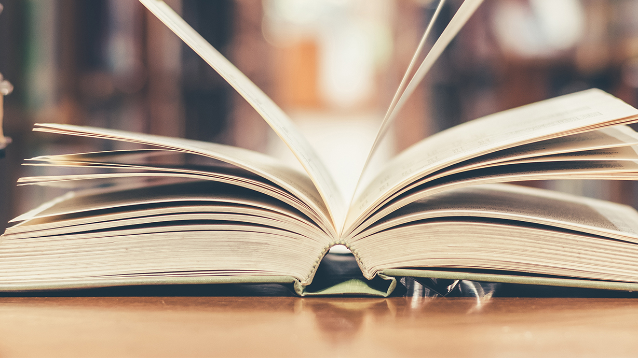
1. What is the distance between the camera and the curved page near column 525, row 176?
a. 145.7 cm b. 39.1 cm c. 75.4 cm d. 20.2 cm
b.
